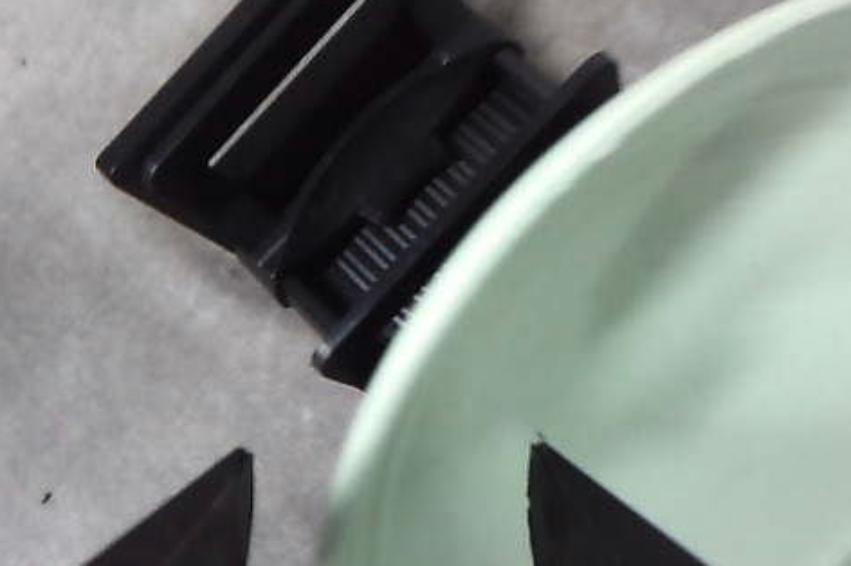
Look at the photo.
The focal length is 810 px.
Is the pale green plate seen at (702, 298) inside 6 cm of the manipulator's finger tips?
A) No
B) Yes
A) No
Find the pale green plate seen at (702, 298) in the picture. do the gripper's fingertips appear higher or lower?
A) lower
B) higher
A) lower
